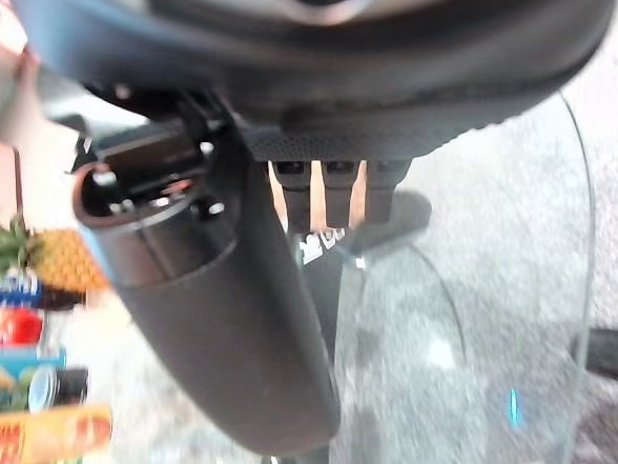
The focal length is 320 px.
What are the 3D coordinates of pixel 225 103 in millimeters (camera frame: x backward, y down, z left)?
(-59, -24, 15)

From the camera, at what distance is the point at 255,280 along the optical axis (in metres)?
0.07

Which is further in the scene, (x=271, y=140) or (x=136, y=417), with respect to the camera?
(x=136, y=417)

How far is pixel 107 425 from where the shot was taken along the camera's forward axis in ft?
1.54

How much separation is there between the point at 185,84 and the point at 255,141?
18 mm

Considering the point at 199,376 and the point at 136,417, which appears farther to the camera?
the point at 136,417

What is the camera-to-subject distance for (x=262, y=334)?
7.5 cm

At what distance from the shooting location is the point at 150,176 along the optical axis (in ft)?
0.20

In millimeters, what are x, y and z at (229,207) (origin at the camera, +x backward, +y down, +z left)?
(-62, -5, 16)

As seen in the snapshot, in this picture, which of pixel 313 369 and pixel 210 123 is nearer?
pixel 210 123

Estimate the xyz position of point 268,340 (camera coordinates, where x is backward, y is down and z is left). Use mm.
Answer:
(-76, 27, 10)

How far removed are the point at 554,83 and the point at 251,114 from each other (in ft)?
0.18

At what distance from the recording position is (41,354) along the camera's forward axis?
0.59 meters

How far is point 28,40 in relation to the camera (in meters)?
0.05

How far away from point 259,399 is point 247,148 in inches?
2.57

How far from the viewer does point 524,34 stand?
0.05 meters

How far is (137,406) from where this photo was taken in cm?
47.5

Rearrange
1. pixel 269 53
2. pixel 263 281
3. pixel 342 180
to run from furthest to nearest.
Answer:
pixel 342 180 → pixel 263 281 → pixel 269 53

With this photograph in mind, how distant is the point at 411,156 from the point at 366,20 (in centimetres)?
3.4

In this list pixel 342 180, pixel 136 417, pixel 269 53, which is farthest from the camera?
pixel 136 417

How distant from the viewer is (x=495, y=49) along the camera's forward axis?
5.0cm

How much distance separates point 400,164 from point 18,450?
58.1cm
